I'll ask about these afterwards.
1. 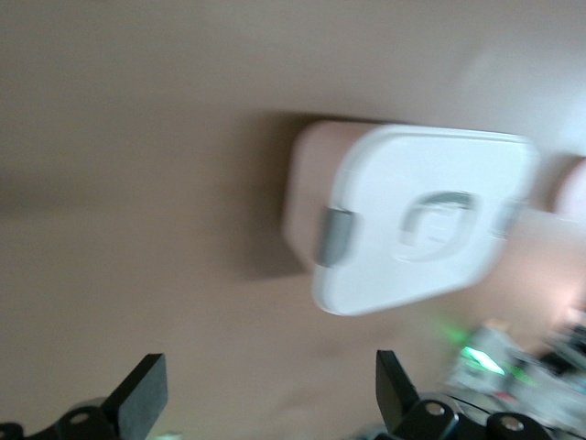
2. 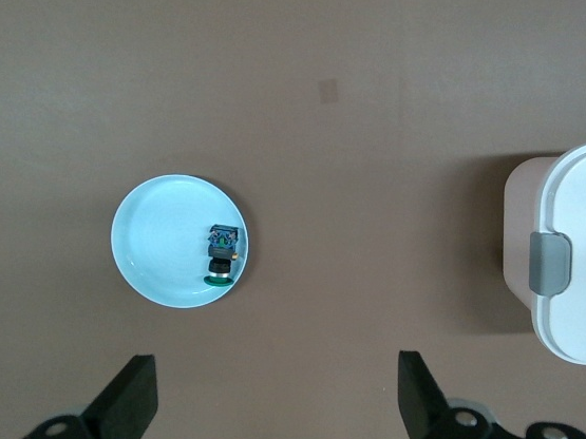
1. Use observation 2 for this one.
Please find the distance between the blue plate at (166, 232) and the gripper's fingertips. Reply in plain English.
Straight-line range from the fingertips to the blue plate at (166, 232): 43.8 cm.
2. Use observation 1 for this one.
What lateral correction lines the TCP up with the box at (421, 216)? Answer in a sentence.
The left/right gap between the gripper fingers and the box at (421, 216) measures 16.1 cm right.
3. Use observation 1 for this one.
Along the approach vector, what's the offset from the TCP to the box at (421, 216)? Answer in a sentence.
Ignoring sideways offset, the box at (421, 216) is ahead of the fingertips along the gripper's axis by 26.8 cm.
